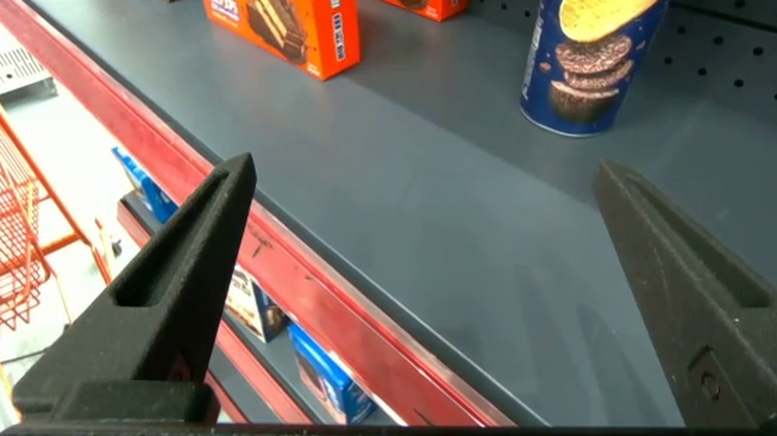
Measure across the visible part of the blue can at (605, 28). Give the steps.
Real size ≈ 7.1 cm
Endpoints: (538, 14), (651, 38)
Size in pixels = √((651 − 538)² + (38 − 14)²) = 116 px
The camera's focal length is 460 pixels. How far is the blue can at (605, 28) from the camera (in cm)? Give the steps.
Depth = focal length × real size / size in pixels = 460 × 7.1 / 116 = 28.2 cm
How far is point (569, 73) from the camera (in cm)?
31.1
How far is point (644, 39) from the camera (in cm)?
28.8
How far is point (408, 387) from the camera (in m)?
0.22
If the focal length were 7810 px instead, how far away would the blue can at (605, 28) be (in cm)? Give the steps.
Depth = focal length × real size / size in pixels = 7810 × 7.1 / 116 = 478.0 cm
